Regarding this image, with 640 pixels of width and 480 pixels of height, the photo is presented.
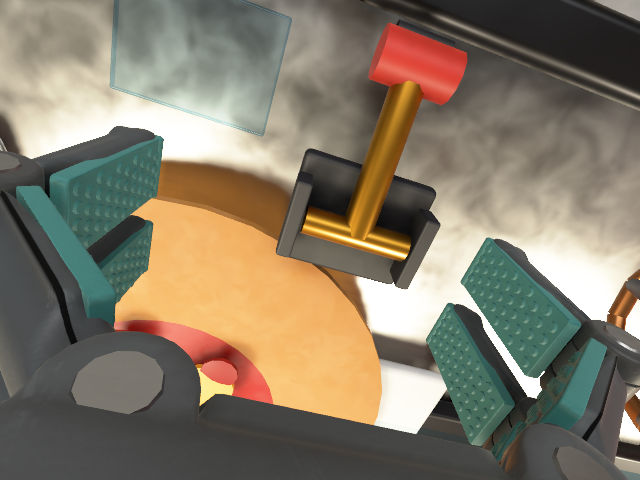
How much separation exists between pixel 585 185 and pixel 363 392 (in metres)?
0.420

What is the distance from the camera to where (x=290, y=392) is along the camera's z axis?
52.9cm

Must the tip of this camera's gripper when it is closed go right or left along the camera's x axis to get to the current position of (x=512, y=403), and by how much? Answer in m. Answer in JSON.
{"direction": "right", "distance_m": 0.056}

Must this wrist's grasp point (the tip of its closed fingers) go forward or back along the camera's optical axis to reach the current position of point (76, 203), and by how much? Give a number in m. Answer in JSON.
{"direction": "back", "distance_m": 0.055}

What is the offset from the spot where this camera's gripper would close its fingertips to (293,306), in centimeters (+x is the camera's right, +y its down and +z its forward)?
(-3.2, 8.1, 33.0)

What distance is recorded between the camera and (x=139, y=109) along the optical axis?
0.422m

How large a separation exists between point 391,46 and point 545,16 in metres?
0.187

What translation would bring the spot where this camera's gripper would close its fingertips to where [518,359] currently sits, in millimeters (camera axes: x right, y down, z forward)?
(57, 28, -31)

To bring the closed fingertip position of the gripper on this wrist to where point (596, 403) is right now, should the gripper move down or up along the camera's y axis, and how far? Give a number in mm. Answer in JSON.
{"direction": "down", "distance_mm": 23}

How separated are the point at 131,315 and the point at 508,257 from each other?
1.548 feet

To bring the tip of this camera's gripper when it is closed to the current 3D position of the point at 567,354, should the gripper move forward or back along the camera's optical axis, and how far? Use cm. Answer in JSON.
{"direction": "back", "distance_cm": 4.0}

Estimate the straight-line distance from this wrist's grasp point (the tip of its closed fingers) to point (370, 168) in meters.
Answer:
0.212

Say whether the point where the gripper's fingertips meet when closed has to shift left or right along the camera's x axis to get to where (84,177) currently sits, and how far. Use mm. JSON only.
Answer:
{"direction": "left", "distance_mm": 47}

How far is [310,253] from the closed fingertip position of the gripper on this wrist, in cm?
25.7

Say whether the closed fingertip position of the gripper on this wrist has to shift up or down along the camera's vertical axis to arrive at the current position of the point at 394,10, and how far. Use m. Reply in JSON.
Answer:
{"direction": "up", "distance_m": 0.234}

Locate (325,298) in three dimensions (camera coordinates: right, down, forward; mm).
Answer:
(7, 76, 459)

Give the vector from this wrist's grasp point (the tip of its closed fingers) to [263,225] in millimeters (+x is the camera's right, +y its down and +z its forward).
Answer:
(-76, -25, 362)

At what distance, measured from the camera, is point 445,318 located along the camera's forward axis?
138 millimetres

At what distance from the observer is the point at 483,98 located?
41.9 cm

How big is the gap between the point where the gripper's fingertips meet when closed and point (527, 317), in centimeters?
6.9
